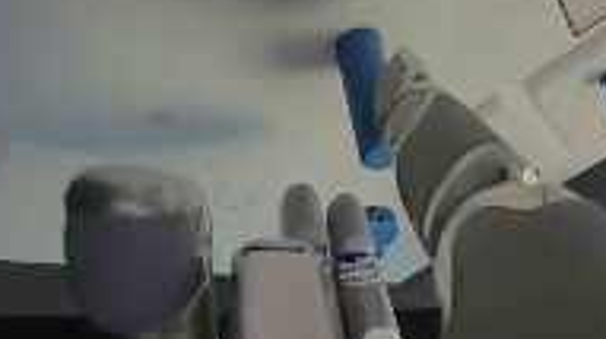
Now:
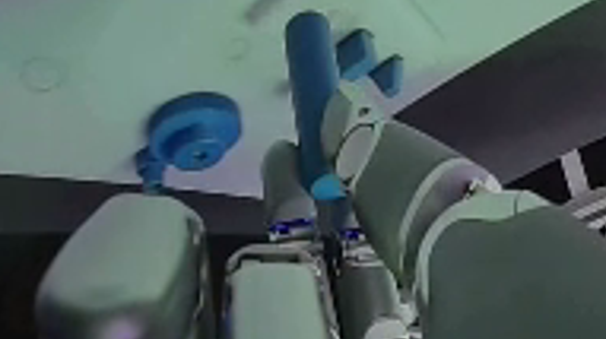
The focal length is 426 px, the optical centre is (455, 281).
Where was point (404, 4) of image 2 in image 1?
[550, 133]
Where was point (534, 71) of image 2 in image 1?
out of view
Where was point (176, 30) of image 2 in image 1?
[359, 161]
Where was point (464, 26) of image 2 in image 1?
[592, 143]
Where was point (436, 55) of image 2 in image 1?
[564, 165]
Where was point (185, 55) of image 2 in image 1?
[361, 180]
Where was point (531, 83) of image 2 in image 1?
out of view
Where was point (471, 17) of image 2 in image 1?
[599, 135]
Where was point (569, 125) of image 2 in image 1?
out of view
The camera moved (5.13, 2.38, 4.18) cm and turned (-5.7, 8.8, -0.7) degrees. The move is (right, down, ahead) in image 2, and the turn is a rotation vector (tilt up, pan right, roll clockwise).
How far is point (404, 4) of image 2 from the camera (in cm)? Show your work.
Match in image 1: (550, 133)
Lens distortion: too large to triangulate
Depth ≈ 22.3 cm
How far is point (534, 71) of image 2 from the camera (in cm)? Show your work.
Match in image 1: out of view, so can't triangulate
Depth ≈ 37.8 cm
